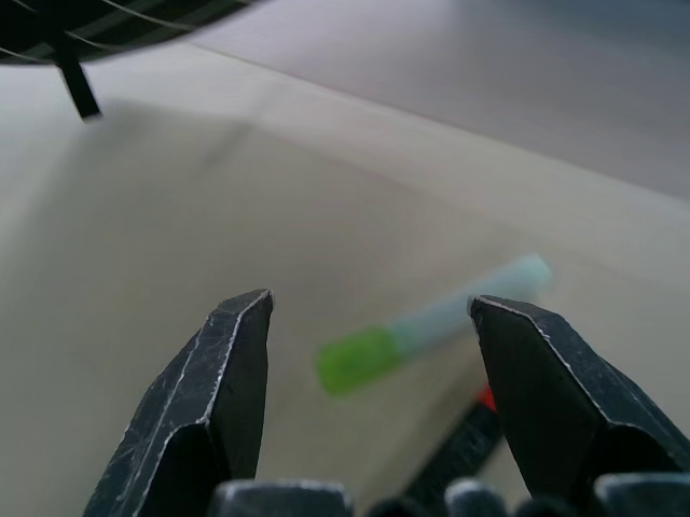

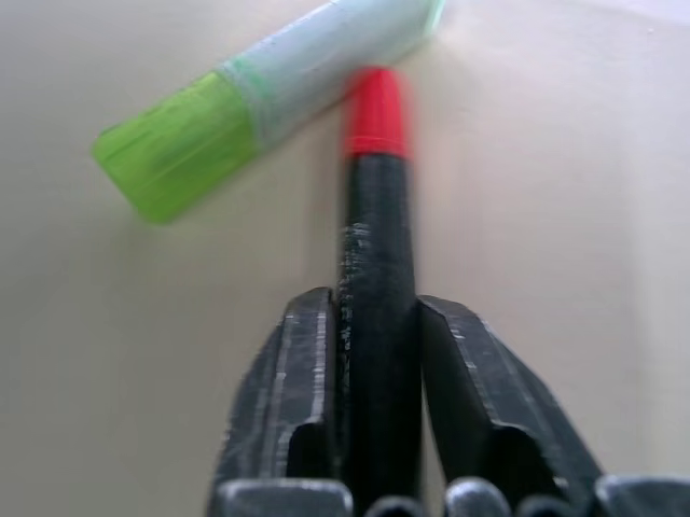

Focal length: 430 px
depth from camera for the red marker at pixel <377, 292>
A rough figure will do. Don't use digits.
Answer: Four inches.
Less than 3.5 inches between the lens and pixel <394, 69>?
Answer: No.
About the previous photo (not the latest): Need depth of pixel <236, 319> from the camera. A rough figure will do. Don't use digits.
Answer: Three inches.
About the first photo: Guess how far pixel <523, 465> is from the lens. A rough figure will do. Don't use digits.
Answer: Three inches.
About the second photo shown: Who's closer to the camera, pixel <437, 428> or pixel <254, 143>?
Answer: Pixel <437, 428>.
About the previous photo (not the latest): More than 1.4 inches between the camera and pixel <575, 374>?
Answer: Yes.
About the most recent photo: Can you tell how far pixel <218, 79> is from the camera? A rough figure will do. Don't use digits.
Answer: Four inches.
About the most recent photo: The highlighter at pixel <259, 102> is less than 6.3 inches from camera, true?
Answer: Yes.
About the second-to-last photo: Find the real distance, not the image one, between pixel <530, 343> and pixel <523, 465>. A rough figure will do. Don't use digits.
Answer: One inch.
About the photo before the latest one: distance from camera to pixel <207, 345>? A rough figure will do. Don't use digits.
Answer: Three inches.
